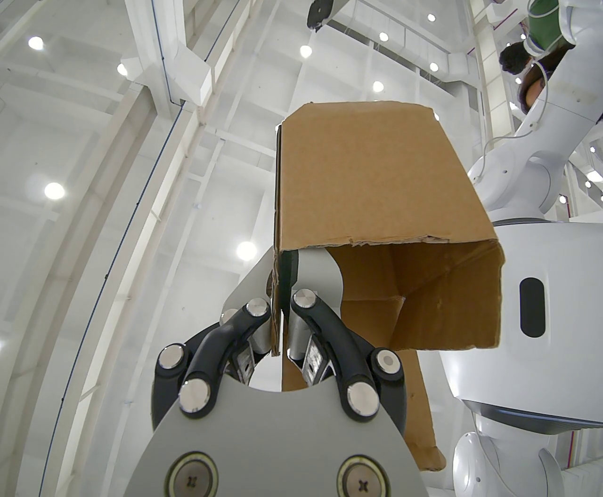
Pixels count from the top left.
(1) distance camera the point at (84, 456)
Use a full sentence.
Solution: The camera depth at the point at (84, 456) is 2.48 meters.
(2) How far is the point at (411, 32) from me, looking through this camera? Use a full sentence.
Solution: The camera depth at the point at (411, 32) is 4.18 meters.
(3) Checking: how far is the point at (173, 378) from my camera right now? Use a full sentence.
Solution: Judging by eye, the point at (173, 378) is 0.07 meters from the camera.
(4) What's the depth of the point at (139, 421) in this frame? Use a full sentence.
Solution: The distance between the lens and the point at (139, 421) is 2.85 meters.
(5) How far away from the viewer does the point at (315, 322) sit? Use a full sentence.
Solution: In camera coordinates, the point at (315, 322) has a depth of 0.08 meters.
